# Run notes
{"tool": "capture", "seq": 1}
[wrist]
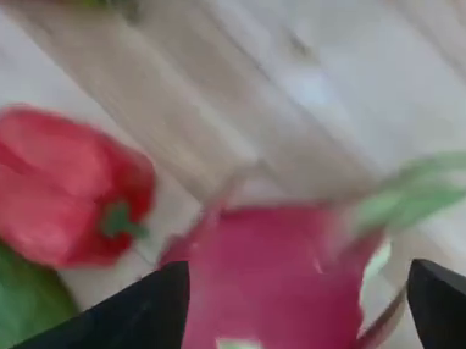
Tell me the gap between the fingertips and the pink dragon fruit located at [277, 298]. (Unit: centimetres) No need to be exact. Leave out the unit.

4

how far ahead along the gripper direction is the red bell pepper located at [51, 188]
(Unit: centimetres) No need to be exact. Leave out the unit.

7

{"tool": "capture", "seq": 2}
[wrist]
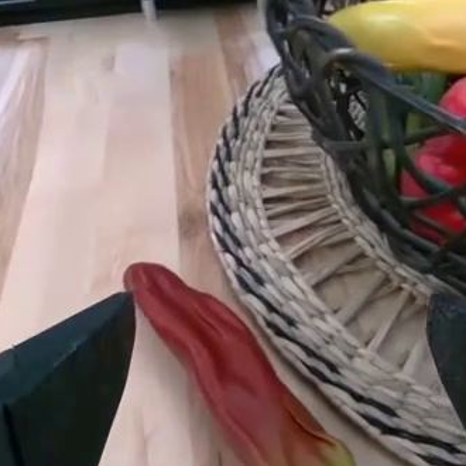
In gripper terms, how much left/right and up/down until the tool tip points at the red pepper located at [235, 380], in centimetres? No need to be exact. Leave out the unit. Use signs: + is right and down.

(-1, +5)

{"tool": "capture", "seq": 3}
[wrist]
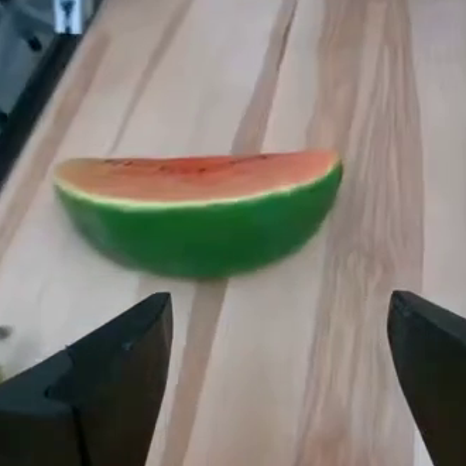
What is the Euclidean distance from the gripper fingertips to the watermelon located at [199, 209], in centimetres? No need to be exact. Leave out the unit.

9

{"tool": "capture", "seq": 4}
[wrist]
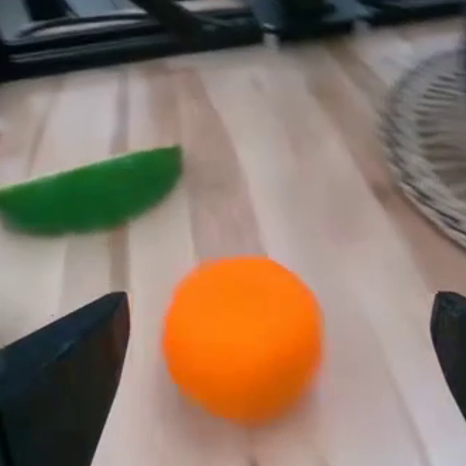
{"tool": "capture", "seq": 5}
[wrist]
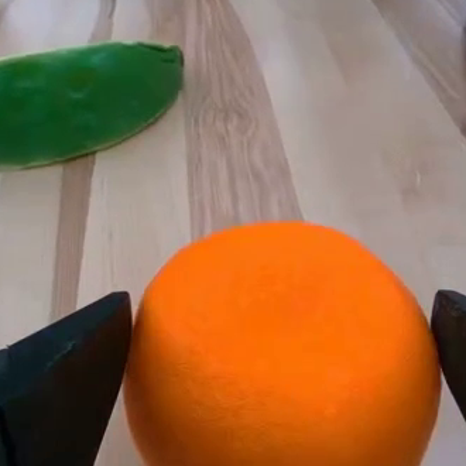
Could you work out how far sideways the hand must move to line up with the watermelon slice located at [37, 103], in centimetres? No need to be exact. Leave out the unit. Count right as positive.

-10

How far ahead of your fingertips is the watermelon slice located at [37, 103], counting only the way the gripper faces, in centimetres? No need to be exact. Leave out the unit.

11

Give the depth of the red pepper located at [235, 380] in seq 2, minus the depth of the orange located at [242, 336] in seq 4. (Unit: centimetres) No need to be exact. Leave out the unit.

-3

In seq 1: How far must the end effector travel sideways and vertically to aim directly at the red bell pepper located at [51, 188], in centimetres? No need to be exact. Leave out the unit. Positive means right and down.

(-10, +0)

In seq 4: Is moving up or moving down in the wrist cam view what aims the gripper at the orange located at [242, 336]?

down

